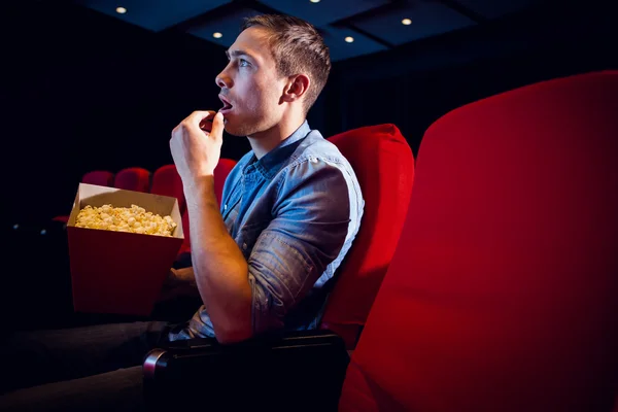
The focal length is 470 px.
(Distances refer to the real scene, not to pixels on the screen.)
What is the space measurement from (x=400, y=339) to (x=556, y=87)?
0.43m

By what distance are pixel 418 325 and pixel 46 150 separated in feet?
17.3

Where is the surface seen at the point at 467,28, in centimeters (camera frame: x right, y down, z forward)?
(182, -204, 536)

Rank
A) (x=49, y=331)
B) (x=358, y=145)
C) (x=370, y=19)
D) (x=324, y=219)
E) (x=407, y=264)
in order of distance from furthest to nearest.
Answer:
(x=370, y=19) → (x=49, y=331) → (x=358, y=145) → (x=324, y=219) → (x=407, y=264)

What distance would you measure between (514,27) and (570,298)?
543 centimetres

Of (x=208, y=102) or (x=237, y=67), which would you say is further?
(x=208, y=102)

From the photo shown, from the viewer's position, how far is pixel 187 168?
1.04 metres

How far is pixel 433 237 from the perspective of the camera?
763 mm

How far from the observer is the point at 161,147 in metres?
5.76

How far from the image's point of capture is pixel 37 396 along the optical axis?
0.98 meters

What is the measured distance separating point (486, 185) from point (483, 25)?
529 cm

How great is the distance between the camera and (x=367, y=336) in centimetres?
80

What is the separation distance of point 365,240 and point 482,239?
1.26 feet

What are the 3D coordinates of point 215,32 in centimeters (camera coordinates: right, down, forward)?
(-112, -208, 558)

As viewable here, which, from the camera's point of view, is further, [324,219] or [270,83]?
[270,83]

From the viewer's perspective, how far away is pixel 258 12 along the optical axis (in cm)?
504

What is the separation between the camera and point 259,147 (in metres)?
1.25

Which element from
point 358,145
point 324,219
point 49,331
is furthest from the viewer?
point 49,331

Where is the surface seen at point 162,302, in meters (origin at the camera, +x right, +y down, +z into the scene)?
(-0.43, 0.28, 1.36)

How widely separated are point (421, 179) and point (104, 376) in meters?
0.84

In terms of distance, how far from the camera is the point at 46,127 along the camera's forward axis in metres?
4.96

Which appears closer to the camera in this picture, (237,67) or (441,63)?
(237,67)

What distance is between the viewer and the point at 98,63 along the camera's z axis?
5.15 meters
